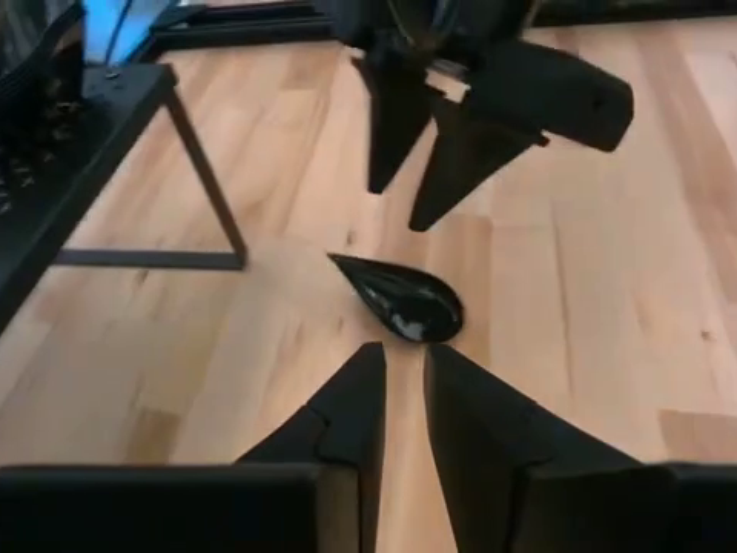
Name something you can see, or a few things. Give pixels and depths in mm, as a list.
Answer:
- teardrop mini plate [401, 297]: 313 mm

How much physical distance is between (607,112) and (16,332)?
39.7 centimetres

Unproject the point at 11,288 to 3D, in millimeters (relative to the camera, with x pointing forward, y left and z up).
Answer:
(166, 122, -4)

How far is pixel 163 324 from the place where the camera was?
0.341 meters

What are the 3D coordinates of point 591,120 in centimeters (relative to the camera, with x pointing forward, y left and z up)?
(19.7, -8.8, 6.1)

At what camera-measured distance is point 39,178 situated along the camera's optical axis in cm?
20.0

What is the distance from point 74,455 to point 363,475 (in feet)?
0.961

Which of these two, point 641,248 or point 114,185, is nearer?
point 641,248

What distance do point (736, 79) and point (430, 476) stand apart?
0.440 meters

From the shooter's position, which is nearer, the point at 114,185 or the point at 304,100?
the point at 114,185

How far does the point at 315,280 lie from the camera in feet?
1.147

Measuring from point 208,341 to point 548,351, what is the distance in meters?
0.215

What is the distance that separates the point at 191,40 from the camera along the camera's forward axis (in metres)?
0.619

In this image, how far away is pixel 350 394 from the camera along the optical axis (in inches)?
3.10

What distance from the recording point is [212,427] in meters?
0.286

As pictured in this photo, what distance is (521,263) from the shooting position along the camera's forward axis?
0.337 meters

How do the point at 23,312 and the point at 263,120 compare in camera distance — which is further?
the point at 263,120

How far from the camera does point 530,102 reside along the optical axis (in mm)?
189
